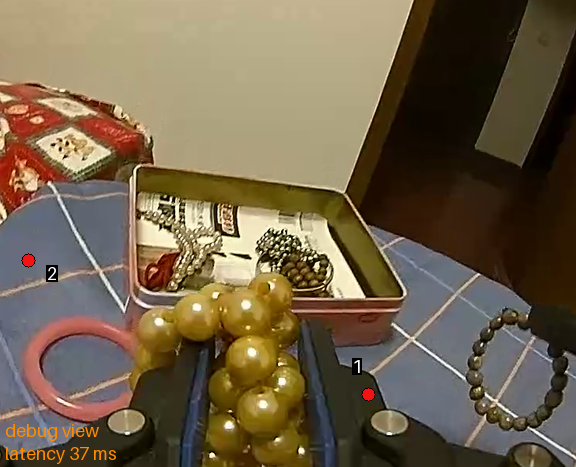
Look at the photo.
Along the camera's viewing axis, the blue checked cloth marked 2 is 0.31 metres out.
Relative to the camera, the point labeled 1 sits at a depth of 0.09 metres.
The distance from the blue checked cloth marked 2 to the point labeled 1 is 0.29 metres.
